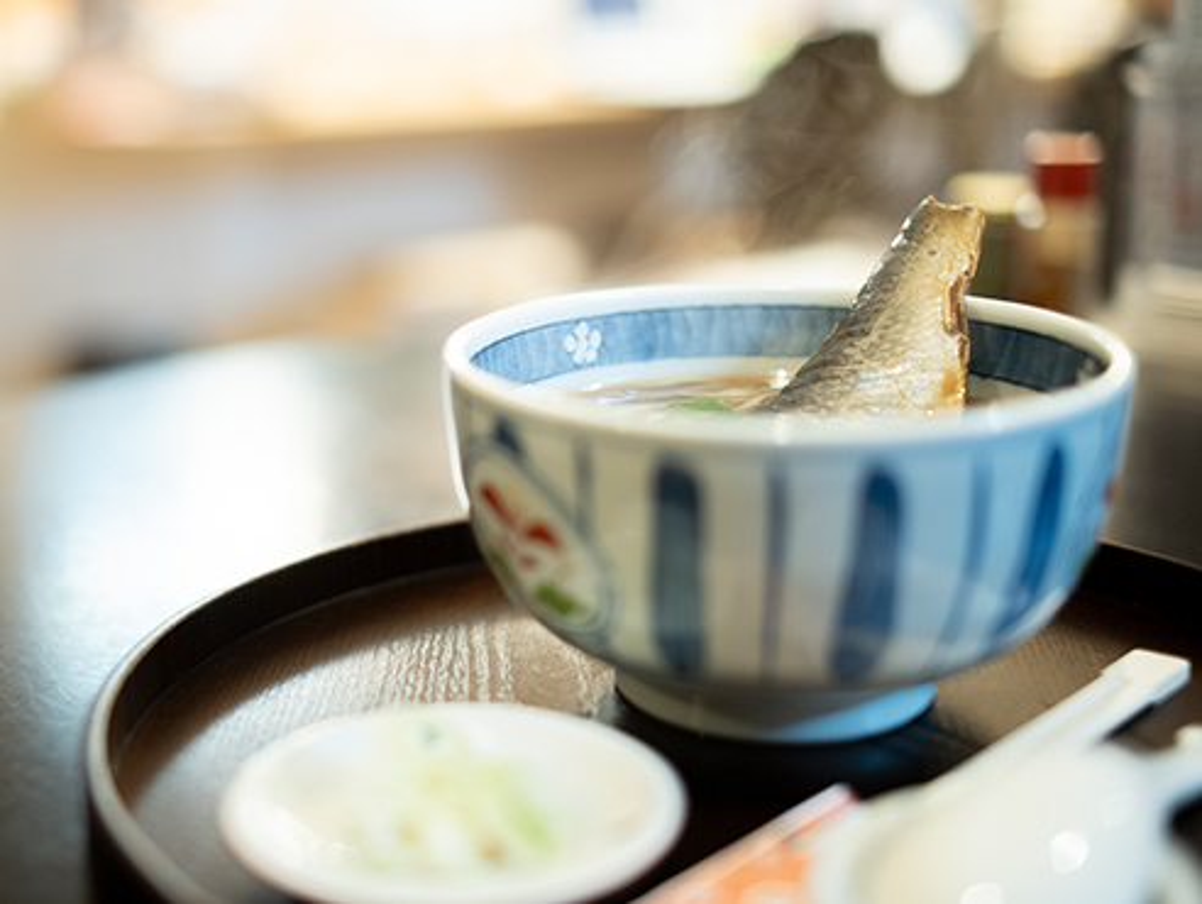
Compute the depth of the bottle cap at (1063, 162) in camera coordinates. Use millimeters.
1024mm
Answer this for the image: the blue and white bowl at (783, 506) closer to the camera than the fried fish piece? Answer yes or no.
yes
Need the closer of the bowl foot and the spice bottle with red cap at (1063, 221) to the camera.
the bowl foot
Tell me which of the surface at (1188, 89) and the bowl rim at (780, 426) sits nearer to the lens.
the bowl rim at (780, 426)
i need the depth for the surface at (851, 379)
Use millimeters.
520mm
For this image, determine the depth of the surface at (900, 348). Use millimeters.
522mm
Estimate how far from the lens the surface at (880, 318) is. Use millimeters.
531mm
